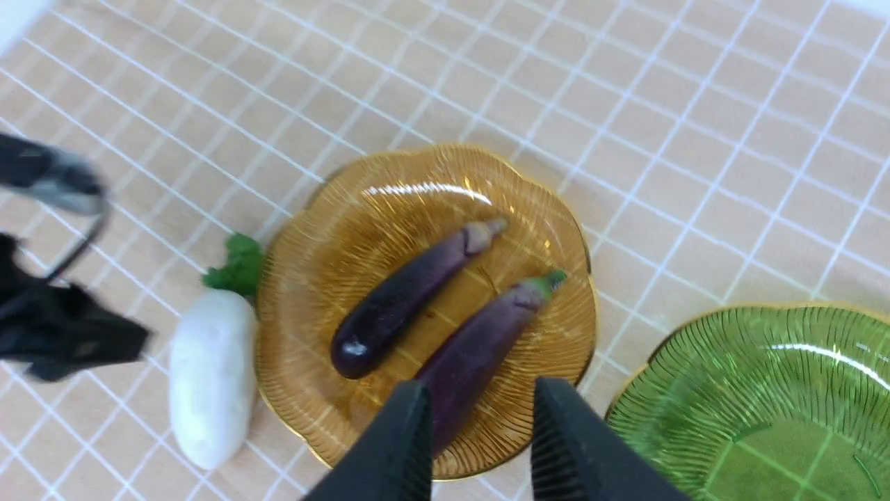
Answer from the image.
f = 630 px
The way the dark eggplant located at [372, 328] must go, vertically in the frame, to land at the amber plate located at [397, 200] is up.
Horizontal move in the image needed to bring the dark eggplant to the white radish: left.
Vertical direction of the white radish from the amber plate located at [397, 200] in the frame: down
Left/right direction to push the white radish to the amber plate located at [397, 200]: right.
